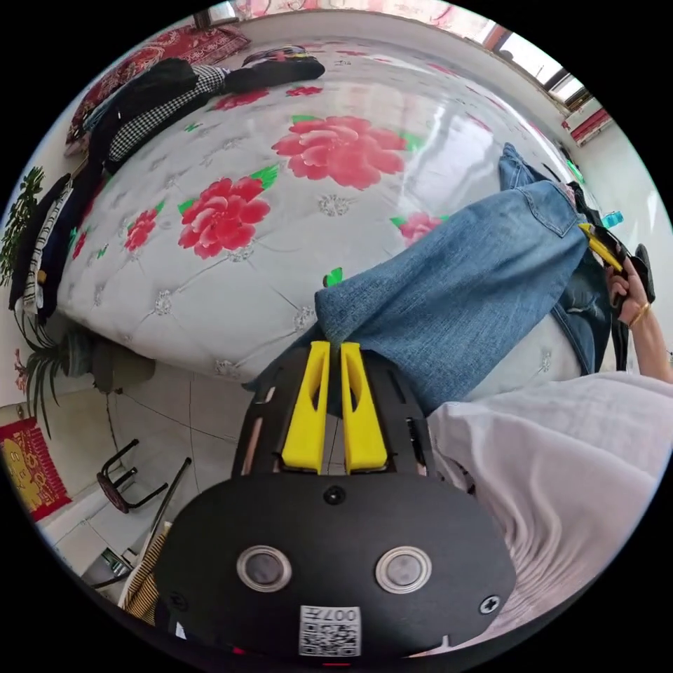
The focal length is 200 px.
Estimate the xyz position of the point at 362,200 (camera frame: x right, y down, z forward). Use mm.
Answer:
(32, -192, 229)

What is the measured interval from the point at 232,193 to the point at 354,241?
0.664 feet

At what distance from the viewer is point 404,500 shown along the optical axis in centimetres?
4.4

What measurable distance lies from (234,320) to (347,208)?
0.666 feet

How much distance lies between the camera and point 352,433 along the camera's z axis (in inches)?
2.74

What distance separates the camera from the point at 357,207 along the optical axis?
228mm

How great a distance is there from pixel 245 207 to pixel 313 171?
0.11 meters

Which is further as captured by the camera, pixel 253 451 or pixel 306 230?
pixel 306 230

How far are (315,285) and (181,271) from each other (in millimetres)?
192

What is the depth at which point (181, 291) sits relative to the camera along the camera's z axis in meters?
0.21

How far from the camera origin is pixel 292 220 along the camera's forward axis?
223 millimetres

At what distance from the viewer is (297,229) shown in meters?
0.22

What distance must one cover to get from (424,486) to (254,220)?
302 mm

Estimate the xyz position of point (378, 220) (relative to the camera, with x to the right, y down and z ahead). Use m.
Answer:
(0.052, -0.159, 0.229)

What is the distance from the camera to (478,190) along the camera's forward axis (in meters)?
0.25

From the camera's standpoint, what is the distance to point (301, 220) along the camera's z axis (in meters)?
0.22

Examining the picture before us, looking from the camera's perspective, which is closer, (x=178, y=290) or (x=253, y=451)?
(x=253, y=451)

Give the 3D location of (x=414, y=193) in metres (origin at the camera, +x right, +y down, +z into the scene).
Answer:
(0.114, -0.221, 0.234)

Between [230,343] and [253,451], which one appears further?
[230,343]

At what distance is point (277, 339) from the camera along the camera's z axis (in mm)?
216

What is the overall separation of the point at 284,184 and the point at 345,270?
0.538 ft
